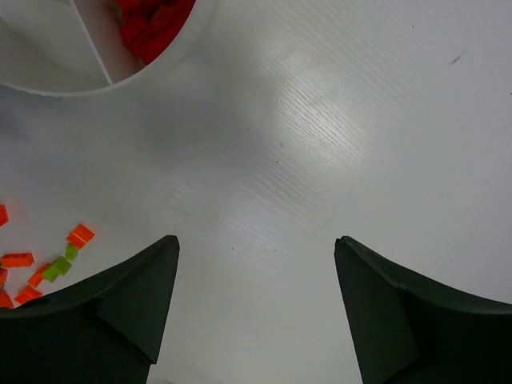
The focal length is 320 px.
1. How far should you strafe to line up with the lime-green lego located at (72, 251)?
That's 16.7 cm to the left.
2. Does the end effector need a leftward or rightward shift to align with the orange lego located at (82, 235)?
Confirmed: left.
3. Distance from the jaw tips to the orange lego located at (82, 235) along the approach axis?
7.6 cm ahead.
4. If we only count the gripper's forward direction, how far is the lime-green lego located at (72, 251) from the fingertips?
About 6.6 cm, forward only.
